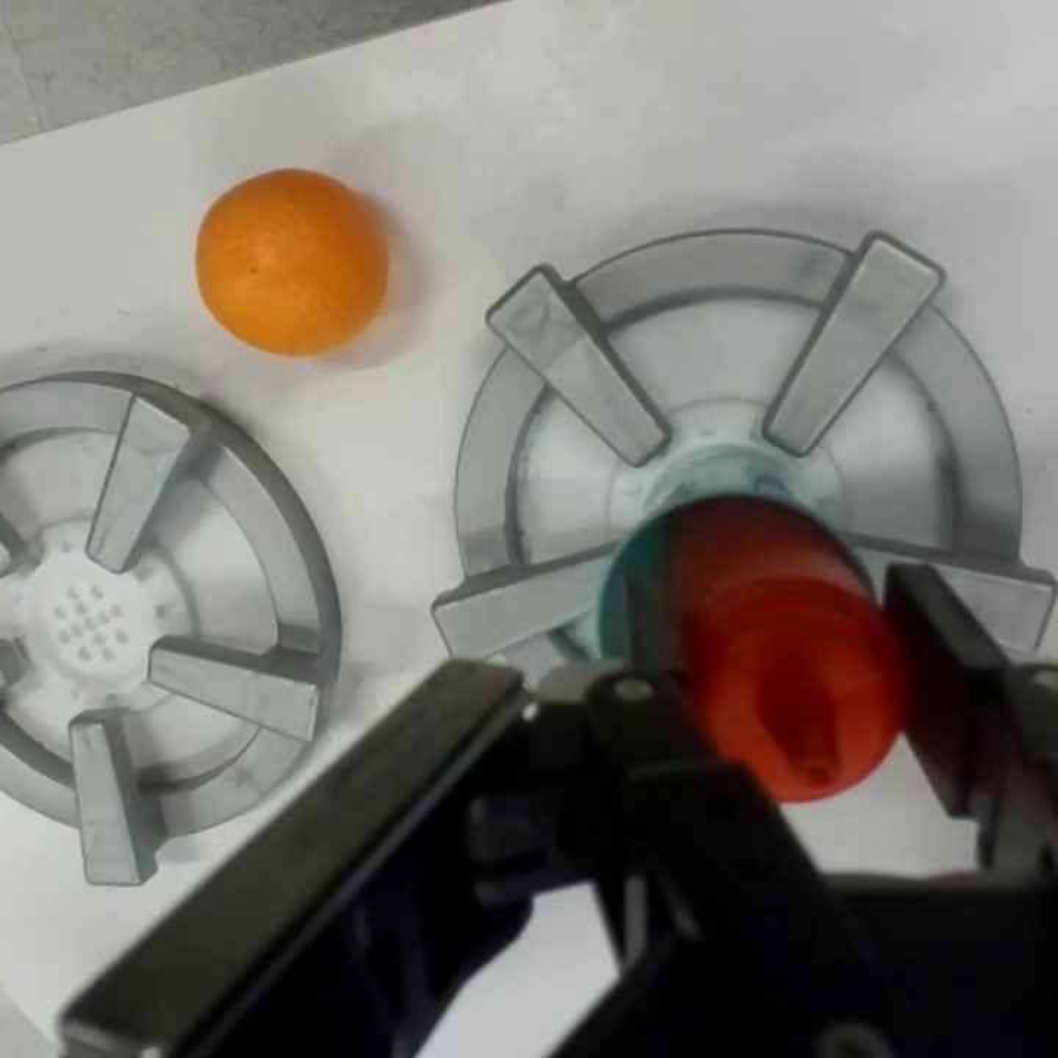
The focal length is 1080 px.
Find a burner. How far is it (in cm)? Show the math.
Position in the image: (106, 578)
Edges: (91, 880), (100, 373)
Size in the image = sqrt((100 - 91)^2 + (880 - 373)^2) = 507 px
Actual size ≈ 13.7 cm
Distance = focal length * actual size / size in the image = 1080 * 13.7 / 507 = 29.2 cm
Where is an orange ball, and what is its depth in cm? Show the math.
Position in the image: (288, 244)
Edges: (196, 262), (388, 262)
Size in the image = 388 - 196 = 192 px
Actual size ≈ 4.1 cm
Distance = focal length * actual size / size in the image = 1080 * 4.1 / 192 = 23.1 cm
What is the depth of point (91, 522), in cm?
28.4
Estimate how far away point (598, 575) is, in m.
0.249
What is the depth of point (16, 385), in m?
0.280
